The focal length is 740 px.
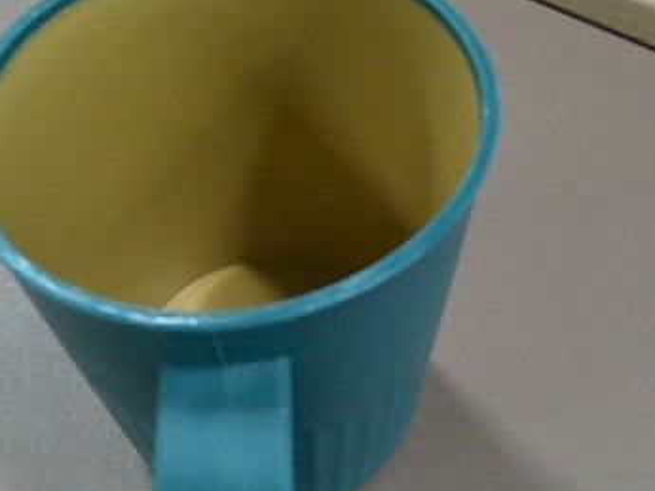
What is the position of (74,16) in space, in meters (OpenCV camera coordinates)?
(-0.047, -0.043, 0.141)

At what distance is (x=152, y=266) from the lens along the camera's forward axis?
0.19m

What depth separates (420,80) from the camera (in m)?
0.14

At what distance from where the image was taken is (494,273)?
0.21m

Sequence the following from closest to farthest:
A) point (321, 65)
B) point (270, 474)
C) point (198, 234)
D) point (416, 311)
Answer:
point (270, 474) < point (416, 311) < point (321, 65) < point (198, 234)

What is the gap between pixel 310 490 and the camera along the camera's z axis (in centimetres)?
15.4

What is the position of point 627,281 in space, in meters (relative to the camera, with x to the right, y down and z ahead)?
(0.086, 0.011, 0.212)

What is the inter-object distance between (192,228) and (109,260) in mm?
26

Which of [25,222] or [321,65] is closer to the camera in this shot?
[25,222]

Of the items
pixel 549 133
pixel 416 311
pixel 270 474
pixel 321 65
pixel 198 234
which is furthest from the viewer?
pixel 549 133

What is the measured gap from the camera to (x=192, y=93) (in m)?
0.16

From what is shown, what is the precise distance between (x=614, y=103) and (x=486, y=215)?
0.07 metres

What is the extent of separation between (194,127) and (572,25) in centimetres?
18.1

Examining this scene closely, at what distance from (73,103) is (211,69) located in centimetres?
3.1

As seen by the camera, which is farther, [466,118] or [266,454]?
[466,118]

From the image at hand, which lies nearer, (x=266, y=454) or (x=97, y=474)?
(x=266, y=454)

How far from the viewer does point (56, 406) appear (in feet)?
0.62

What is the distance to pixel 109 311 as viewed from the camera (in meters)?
0.10

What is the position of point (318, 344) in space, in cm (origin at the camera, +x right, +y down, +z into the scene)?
(-0.1, 1.5, 11.0)

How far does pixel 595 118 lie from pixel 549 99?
17 millimetres

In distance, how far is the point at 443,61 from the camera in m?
0.14

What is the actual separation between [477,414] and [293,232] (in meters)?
0.07

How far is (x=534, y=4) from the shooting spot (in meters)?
0.30
